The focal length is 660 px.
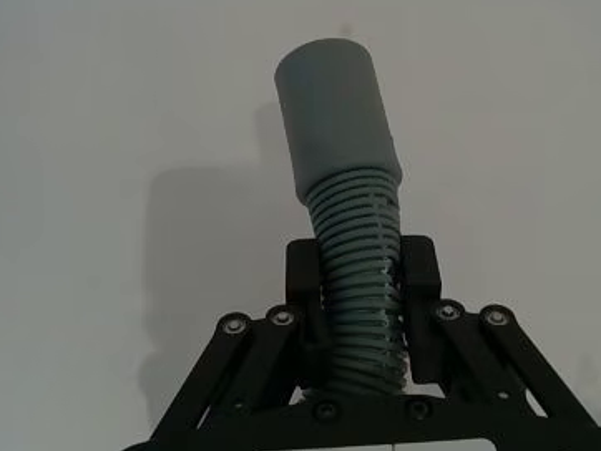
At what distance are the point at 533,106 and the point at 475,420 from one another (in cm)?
16.3

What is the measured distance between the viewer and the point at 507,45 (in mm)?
257

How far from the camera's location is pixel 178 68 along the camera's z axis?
0.24 meters

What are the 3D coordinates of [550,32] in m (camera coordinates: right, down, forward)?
(0.103, -0.080, 0.261)

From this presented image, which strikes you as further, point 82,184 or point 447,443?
point 82,184

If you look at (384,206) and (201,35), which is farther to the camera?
(201,35)

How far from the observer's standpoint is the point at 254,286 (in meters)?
0.21

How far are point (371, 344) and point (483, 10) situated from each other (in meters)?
0.17

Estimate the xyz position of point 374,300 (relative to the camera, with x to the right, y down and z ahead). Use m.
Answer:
(0.018, 0.018, 0.158)

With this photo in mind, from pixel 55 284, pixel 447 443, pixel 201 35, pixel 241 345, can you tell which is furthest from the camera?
pixel 201 35

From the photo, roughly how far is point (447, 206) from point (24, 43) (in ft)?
0.55

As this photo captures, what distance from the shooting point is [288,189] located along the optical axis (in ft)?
0.73

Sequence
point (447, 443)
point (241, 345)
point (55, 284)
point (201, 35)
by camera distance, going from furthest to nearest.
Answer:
point (201, 35), point (55, 284), point (241, 345), point (447, 443)

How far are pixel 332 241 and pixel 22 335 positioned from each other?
0.10m

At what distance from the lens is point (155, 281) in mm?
207

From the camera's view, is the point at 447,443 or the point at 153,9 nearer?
the point at 447,443

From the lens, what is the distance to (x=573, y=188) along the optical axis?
9.06 inches

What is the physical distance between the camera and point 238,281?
8.18 inches

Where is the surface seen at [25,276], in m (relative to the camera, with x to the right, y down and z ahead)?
(-0.085, 0.015, 0.207)

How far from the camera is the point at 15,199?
21.7cm

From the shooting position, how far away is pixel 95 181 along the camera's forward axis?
0.22 metres

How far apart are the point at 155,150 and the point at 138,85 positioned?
2.9cm

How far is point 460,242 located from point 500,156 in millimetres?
40
